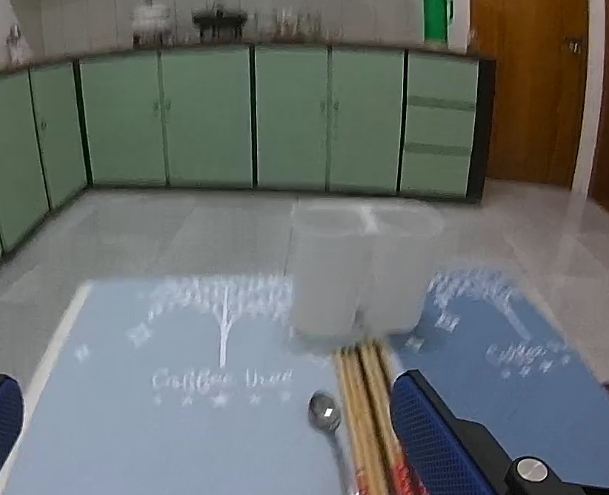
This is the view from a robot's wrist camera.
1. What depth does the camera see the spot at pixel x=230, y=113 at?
2.1 m
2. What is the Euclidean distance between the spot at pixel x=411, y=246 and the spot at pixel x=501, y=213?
2.1 m
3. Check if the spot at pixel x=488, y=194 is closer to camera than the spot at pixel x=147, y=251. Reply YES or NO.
NO
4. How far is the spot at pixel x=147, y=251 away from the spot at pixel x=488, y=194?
1.9 m
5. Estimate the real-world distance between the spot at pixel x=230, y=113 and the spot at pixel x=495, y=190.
1.6 m
